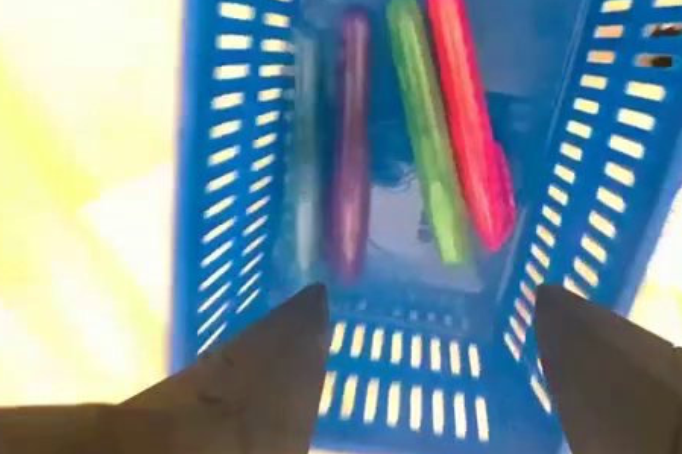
> Does the pink marker seen at (468,113) lie within pixel columns 0 to width / 2?
No
> Starting from the middle of the photo, should the arm slide left or right to touch the pink marker seen at (468,113)?
Right
